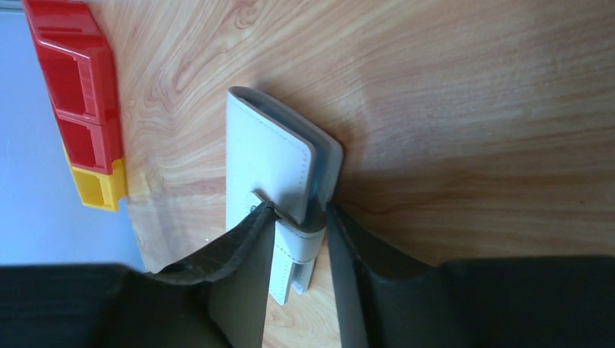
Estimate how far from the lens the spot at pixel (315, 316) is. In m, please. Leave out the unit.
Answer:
0.190
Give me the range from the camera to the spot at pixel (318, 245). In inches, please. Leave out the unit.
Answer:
6.0
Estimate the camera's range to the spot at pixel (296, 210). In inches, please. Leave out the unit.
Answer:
5.5
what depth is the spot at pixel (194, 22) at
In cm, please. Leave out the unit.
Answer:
21.7
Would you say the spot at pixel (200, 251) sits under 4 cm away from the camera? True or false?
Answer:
false
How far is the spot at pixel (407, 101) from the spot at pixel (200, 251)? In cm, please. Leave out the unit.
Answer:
8.2
